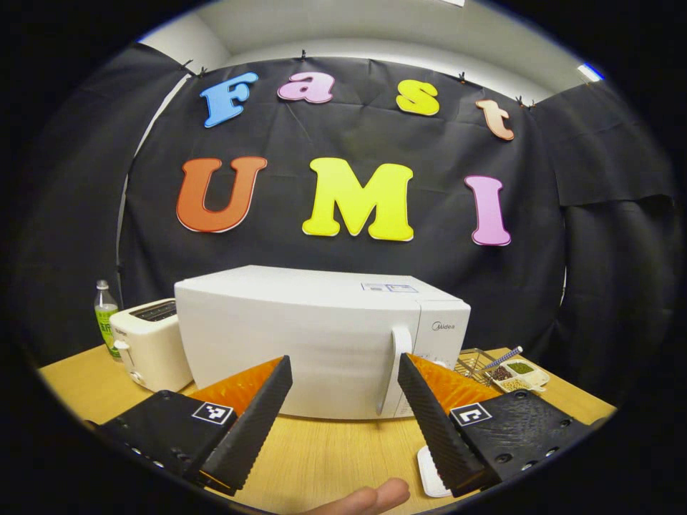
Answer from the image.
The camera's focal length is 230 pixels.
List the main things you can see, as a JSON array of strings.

["white microwave", "white toaster", "bottle with a green label", "colourful letters", "black curtain", "wooden table", "wire rack", "divided tray with small contents", "gripper jaws", "human fingers"]

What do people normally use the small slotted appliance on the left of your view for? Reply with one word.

Toasting

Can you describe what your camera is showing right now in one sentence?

My two gripper jaws are in front of a white appliance with a door handle on a wooden table, with colourful letters spelling "Fast UMI" on a black curtain behind it.

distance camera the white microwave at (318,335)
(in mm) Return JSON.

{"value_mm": 242}

